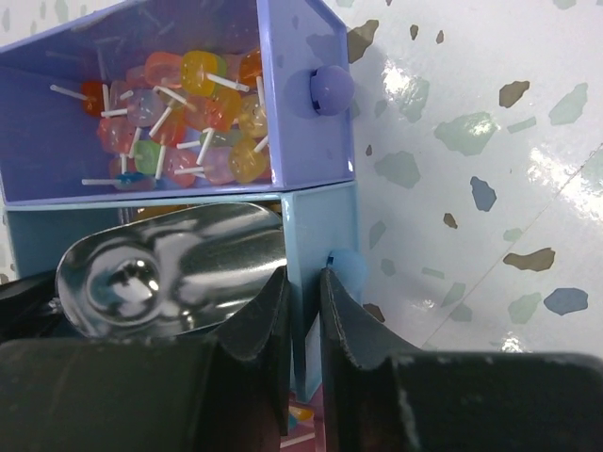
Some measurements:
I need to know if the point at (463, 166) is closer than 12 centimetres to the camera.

No.

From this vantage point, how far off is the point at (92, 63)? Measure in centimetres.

19.1

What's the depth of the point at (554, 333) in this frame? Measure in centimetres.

16.0

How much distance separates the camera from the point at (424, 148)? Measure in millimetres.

169

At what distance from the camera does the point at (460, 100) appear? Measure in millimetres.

159

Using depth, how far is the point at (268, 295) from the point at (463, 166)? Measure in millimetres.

108

